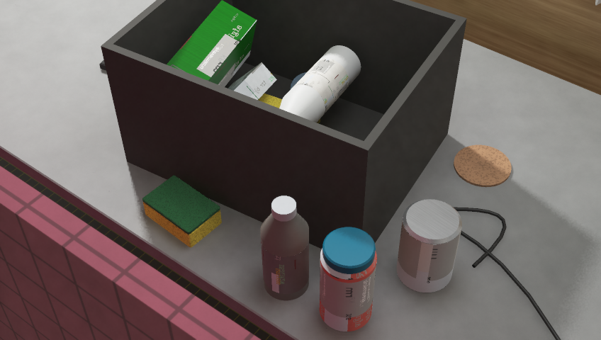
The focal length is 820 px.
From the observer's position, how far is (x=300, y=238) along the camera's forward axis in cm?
100.6

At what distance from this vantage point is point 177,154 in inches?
46.19

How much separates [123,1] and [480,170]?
754 millimetres

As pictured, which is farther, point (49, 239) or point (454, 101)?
point (454, 101)

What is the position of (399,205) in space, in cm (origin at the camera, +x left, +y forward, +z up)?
(-14.3, 119.0, -5.2)

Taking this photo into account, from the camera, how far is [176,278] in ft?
6.611

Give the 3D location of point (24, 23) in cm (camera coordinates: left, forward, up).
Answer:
(50.5, 150.9, 26.8)

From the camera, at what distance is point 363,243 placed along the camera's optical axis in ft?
3.189

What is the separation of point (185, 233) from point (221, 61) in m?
0.253

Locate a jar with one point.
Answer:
(347, 278)

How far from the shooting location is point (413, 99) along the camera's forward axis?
3.448 ft

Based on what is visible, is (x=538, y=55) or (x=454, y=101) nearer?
(x=454, y=101)

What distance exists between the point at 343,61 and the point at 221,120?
251 millimetres

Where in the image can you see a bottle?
(285,251)

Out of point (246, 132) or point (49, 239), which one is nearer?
point (49, 239)

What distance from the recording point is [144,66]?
1.080 metres

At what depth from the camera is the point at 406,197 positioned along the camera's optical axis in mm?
1204

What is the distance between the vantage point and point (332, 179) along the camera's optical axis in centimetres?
102.9

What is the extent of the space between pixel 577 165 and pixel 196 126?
1.898 feet
